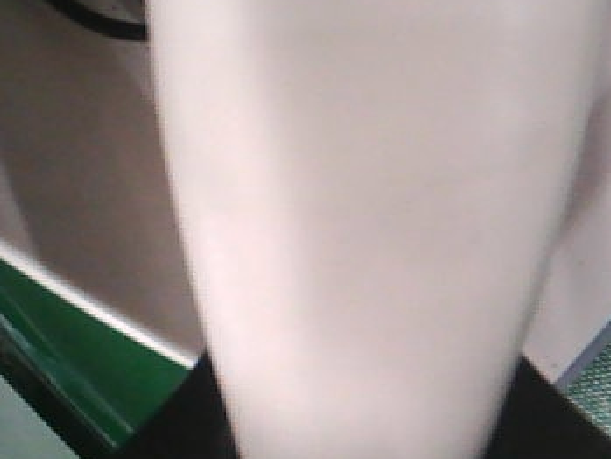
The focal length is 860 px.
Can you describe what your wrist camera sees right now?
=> A large, blurry, pale whitish object fills the middle of the view, narrowing towards the bottom and blocking much of the scene. Behind it are a greyish-brown surface, a green area with a white edge at the lower left, and a bit of black cable at the top left. Dark shapes sit on either side of the pale object near the bottom, and a green textured patch shows at the lower right.
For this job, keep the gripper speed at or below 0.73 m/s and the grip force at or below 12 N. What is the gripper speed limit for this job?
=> 0.73 m/s
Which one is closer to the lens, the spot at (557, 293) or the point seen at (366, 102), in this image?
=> point seen at (366, 102)
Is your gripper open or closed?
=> Can't tell; a pale object blocks the view
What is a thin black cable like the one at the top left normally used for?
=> Carrying power or data
